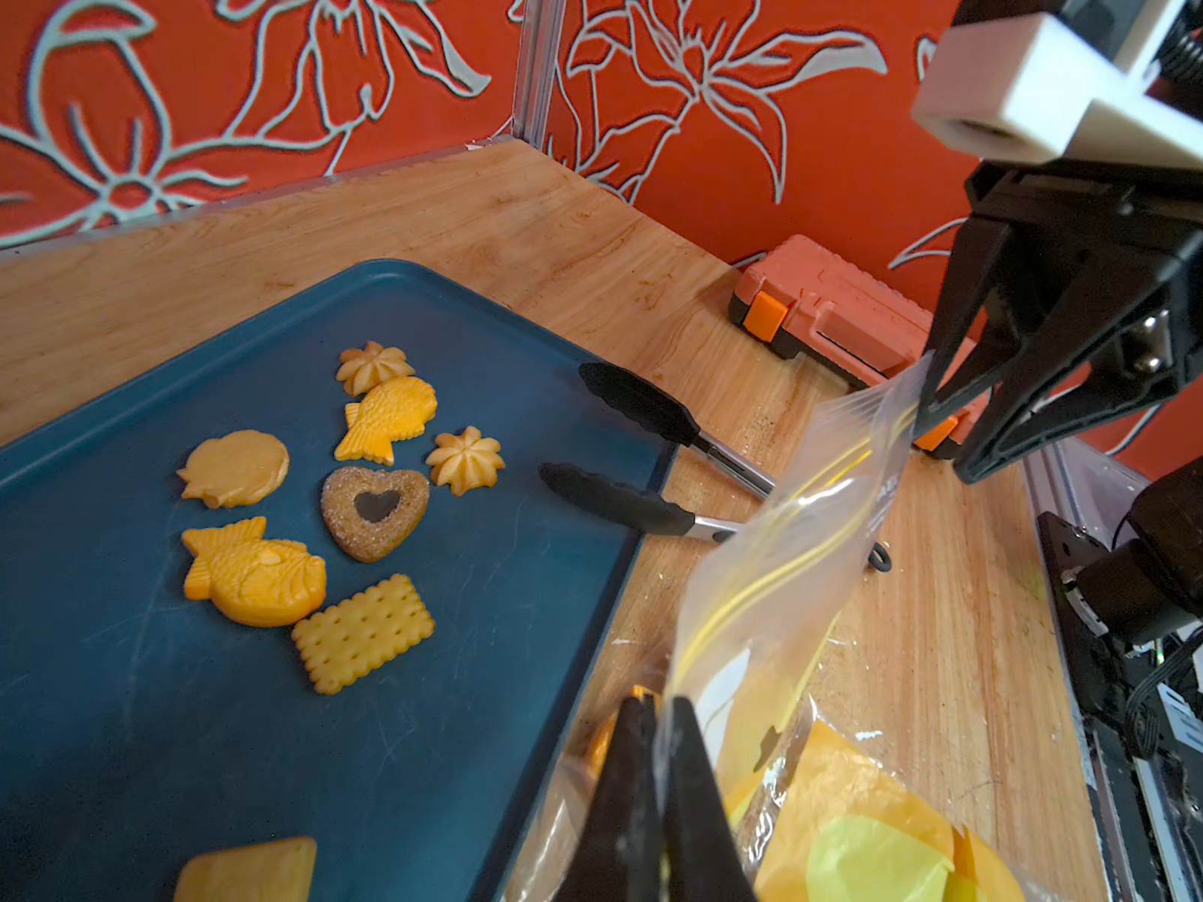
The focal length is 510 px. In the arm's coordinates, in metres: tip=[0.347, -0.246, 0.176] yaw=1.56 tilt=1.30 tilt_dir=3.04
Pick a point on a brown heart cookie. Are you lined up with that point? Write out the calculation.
Brown heart cookie: at (371, 502)
Going straight down, the gripper lands at: (542, 871)
Gap right in the picture ≈ -0.111 m
Gap up in the picture ≈ 0.132 m
Picture right, in the arm's axes = (cos(yaw), sin(yaw)) = (cos(1.56), sin(1.56)) = (0.011, 1.000)
Picture up, in the arm's axes = (-sin(yaw), cos(yaw)) = (-1.000, 0.011)
Move = gap right × picture right + gap up × picture up = -0.111 × (0.011, 1.000) + 0.132 × (-1.000, 0.011) = (-0.133, -0.110) m
Target = tip + move = (0.347, -0.246) + (-0.133, -0.110) = (0.214, -0.356) m
Distance to move = √((-0.133)² + (-0.110)²) = 0.173 m
Lined up (within 0.02 m)? 0.173 ≥ 0.02, so no
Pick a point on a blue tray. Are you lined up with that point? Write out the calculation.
Blue tray: at (140, 737)
Going straight down, the gripper lands at: (542, 871)
Gap right in the picture ≈ -0.150 m
Gap up in the picture ≈ 0.028 m
Picture right, in the arm's axes = (cos(yaw), sin(yaw)) = (cos(1.56), sin(1.56)) = (0.011, 1.000)
Picture up, in the arm's axes = (-sin(yaw), cos(yaw)) = (-1.000, 0.011)
Move = gap right × picture right + gap up × picture up = -0.150 × (0.011, 1.000) + 0.028 × (-1.000, 0.011) = (-0.030, -0.150) m
Target = tip + move = (0.347, -0.246) + (-0.030, -0.150) = (0.317, -0.396) m
Distance to move = √((-0.030)² + (-0.150)²) = 0.153 m
Lined up (within 0.02 m)? 0.153 ≥ 0.02, so no
